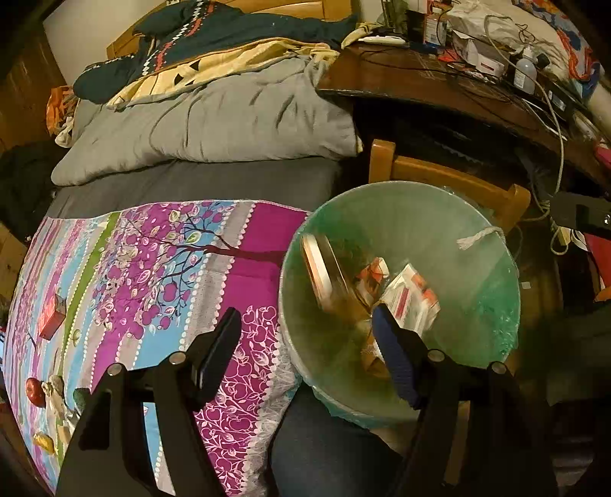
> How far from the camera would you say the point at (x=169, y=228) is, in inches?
13 inches
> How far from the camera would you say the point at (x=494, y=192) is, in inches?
10 inches
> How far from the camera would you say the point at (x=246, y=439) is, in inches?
7 inches
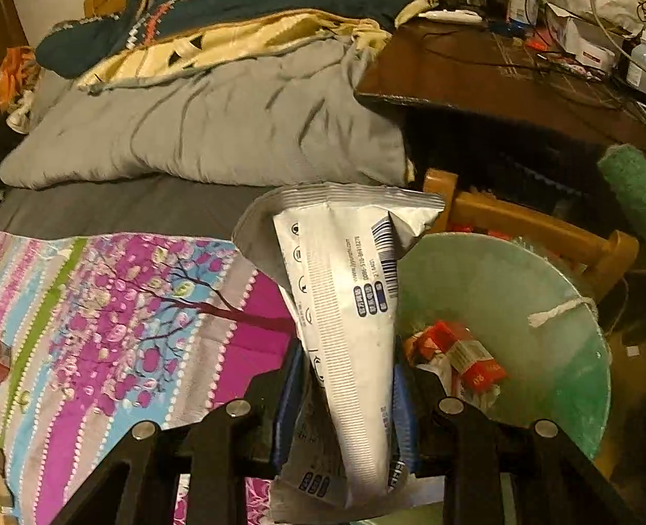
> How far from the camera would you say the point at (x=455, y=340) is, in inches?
12 inches
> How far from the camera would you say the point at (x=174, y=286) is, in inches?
13 inches
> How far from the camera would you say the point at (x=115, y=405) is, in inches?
10 inches
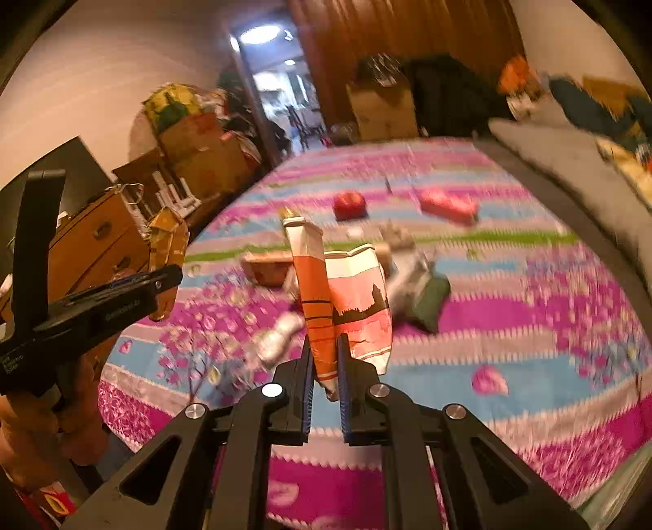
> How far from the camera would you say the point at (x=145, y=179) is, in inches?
50 inches
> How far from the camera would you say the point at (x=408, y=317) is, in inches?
12 inches
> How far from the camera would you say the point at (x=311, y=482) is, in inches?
7 inches
